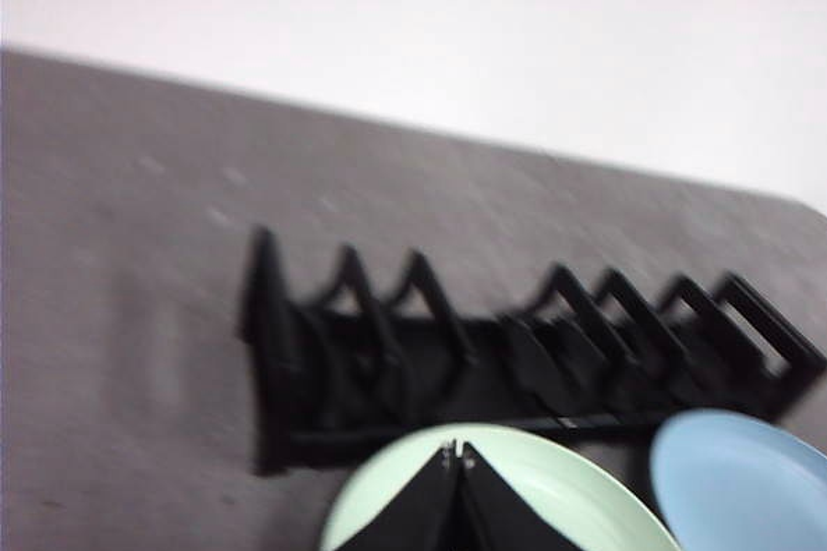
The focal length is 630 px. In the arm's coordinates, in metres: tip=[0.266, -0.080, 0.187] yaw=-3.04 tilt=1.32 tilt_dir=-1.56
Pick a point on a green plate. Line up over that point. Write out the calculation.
Green plate: pixel (558, 509)
Where the gripper would land: below the picture
Offset right in the picture ≈ 0.116 m
Offset up in the picture ≈ 0.144 m
Picture right, in the arm's axes = (cos(yaw), sin(yaw)) = (cos(-3.04), sin(-3.04)) = (-0.995, -0.101)
Picture up, in the arm's axes = (-sin(yaw), cos(yaw)) = (0.101, -0.995)
Move = offset right * picture right + offset up * picture up = 0.116 * (-0.995, -0.101) + 0.144 * (0.101, -0.995) = (-0.101, -0.155) m
Target = tip + move = (0.266, -0.080) + (-0.101, -0.155) = (0.165, -0.235) m
Distance to move = sqrt((-0.101)^2 + (-0.155)^2) = 0.185 m
Lined up before moving (within 0.02 m)? 0.185 >= 0.02, so no
